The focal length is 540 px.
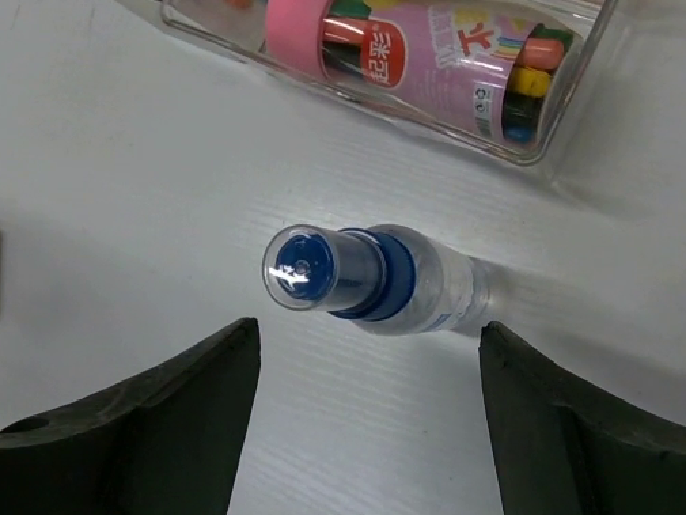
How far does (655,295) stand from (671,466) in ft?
0.543

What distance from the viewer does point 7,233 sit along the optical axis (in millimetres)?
332

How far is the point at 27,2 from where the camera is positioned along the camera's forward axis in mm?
348

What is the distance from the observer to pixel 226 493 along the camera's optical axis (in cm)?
12.4

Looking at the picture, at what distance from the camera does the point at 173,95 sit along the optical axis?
292 millimetres

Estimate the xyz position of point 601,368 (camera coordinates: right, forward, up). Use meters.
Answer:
(0.097, 0.192, -0.042)

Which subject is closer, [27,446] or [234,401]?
[27,446]

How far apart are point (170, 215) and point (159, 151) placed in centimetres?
3.6

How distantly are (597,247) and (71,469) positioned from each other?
18.7 cm

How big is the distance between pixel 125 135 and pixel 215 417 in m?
0.231

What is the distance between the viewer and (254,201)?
26.3 cm

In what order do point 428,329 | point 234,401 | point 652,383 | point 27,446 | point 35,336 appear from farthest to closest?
1. point 35,336
2. point 652,383
3. point 428,329
4. point 234,401
5. point 27,446

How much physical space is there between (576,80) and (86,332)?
0.270m

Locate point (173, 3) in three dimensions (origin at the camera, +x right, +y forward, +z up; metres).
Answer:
(-0.066, 0.215, 0.099)

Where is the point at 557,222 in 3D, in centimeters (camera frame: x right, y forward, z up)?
(8.5, 20.4, 1.4)

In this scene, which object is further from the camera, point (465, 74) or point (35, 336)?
point (35, 336)

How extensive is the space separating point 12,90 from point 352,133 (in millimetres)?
234

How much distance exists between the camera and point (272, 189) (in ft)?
0.853

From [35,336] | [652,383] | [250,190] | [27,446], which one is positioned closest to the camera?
[27,446]

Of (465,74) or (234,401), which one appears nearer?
(234,401)

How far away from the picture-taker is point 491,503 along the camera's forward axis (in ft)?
0.667

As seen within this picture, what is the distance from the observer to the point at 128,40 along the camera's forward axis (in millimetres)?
309

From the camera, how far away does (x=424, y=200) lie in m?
0.228
